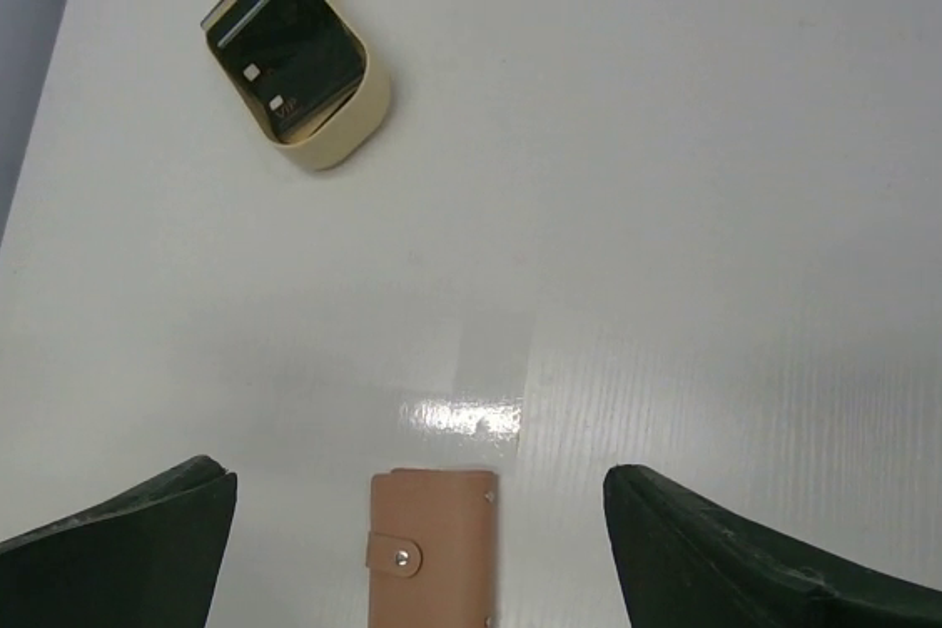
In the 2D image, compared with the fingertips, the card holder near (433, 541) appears lower.
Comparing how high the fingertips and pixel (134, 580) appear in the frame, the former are higher.
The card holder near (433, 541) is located 0.258 m from the end effector's fingertips.
